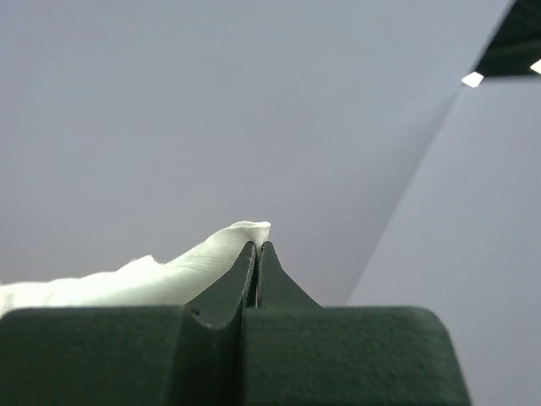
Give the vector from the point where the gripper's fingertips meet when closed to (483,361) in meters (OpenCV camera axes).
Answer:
(0.259, 0.169, 0.246)

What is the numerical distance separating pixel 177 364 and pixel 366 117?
0.669 meters

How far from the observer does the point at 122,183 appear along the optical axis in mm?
661

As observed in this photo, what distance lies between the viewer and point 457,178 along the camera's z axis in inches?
21.87

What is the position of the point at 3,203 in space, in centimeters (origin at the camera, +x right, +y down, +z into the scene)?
(-53.9, -0.3, 65.6)

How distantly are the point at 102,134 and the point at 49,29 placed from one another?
0.641 ft

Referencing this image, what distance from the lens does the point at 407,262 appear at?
600 mm

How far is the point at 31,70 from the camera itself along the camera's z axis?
0.596 meters

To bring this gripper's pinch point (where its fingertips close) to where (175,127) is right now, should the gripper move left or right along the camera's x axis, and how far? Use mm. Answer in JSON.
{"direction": "left", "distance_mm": 182}

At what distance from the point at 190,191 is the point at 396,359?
0.668 meters

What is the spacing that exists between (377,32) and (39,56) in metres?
0.614

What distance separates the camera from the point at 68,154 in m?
0.640

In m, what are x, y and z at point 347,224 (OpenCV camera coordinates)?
(0.161, 0.042, 0.714)

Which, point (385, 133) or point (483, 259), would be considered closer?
point (483, 259)

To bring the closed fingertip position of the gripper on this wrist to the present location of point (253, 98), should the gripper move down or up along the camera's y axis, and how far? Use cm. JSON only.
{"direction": "up", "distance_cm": 22.1}

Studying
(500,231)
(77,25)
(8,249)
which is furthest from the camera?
(8,249)

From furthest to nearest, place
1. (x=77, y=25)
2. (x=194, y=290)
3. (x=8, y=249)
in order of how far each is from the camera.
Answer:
(x=8, y=249)
(x=77, y=25)
(x=194, y=290)

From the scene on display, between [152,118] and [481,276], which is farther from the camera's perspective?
[152,118]

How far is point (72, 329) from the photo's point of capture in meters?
0.033

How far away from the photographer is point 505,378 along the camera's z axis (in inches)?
14.43

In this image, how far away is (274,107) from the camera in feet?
2.085

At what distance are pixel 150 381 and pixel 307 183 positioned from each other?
25.97 inches

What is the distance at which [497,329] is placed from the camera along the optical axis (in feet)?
1.293

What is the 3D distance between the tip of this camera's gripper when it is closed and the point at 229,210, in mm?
546

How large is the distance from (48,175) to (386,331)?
2.521 feet

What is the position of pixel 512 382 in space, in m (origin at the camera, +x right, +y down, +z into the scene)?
(0.262, 0.195, 0.359)

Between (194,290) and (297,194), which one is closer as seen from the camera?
(194,290)
